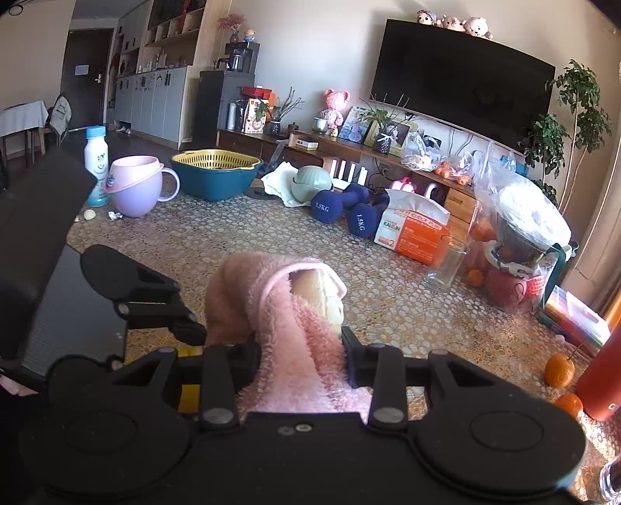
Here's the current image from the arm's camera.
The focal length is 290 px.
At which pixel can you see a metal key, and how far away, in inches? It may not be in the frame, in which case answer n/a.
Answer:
n/a
Please verify whether the lens is less than 39 in from the teal basket. (yes/no)
It may not be in the frame, in which case answer n/a.
Answer:
yes
